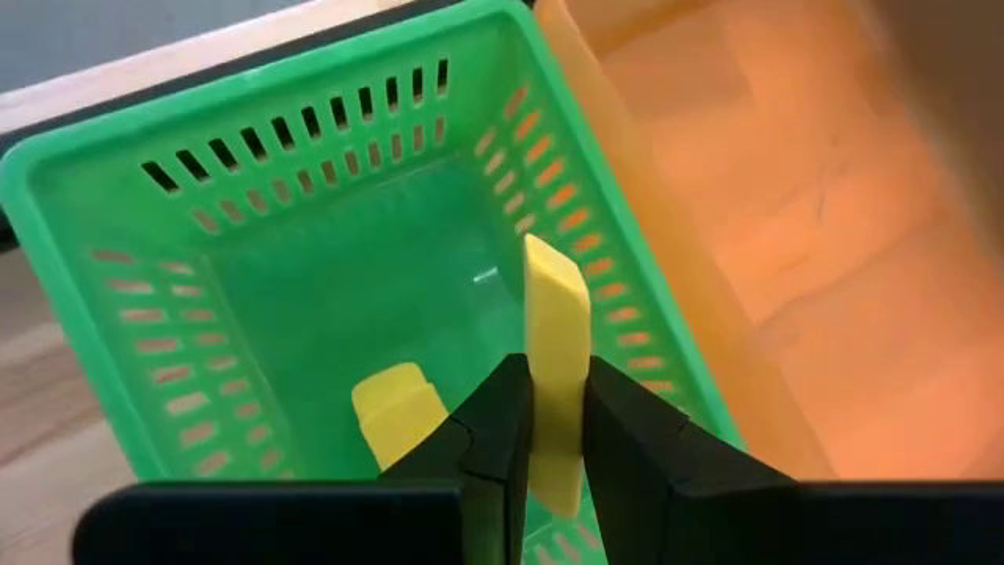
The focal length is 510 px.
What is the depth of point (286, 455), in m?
0.14
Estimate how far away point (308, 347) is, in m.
0.15
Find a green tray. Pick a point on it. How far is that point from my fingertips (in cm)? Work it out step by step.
Where the fingertips would meet: pixel (554, 378), depth ~ 11.0 cm
Green tray: pixel (236, 204), depth ~ 13.7 cm
Ahead = object depth - fingertip depth = 13.7 - 11.0 = 2.7 cm
Right of the fingertips ~ -8.3 cm
Down from the fingertips ~ -4.2 cm
Distance = sqrt(ahead**2 + right**2 + down**2) = sqrt(2.7**2 + (-8.3)**2 + (-4.2)**2) = 9.7 cm
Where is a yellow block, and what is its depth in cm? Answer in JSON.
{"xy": [556, 369], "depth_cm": 9.4}
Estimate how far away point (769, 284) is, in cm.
20.0
